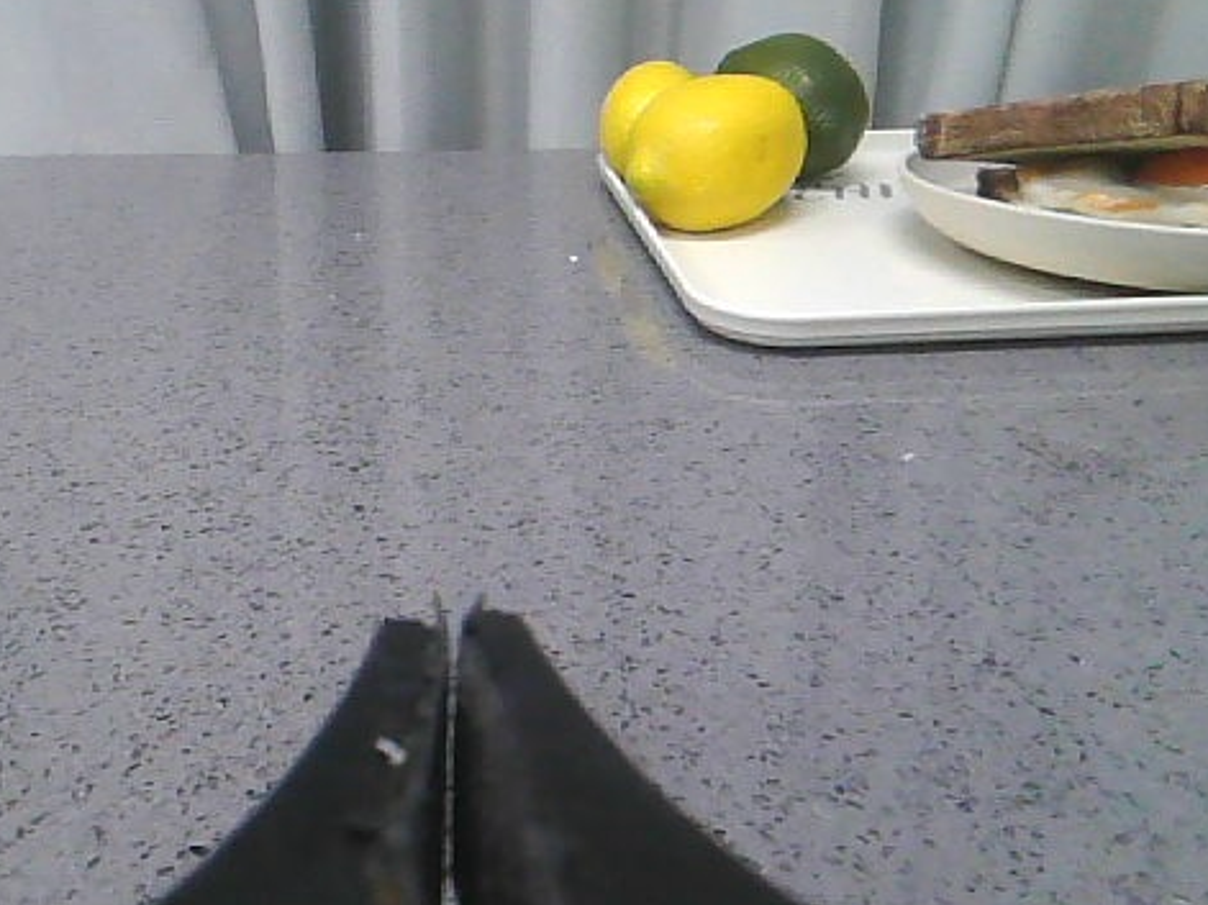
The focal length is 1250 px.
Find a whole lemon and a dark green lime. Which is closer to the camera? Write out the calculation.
Whole lemon: pixel (716, 152), depth ≈ 50.2 cm
Dark green lime: pixel (806, 91), depth ≈ 56.8 cm
Comparison: 50.2 < 56.8
Answer: whole lemon
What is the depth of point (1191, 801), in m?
0.216
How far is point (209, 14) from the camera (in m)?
0.690
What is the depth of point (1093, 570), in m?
0.282
